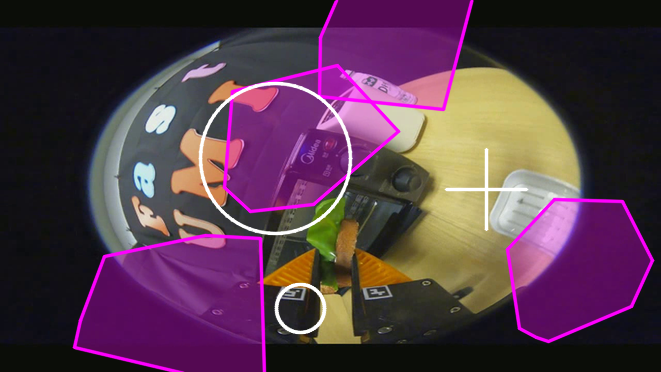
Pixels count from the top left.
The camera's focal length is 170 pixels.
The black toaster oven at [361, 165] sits 184mm from the camera.
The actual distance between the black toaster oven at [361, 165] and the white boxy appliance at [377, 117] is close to 134mm.
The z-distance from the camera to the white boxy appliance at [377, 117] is 250mm.
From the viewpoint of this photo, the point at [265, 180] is 636mm away.
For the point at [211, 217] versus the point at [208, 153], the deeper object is the point at [211, 217].
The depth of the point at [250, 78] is 454mm.
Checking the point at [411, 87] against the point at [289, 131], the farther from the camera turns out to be the point at [289, 131].
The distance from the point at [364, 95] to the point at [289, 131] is 431mm.
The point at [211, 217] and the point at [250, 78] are 715mm apart.
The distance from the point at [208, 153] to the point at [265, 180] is 286mm.
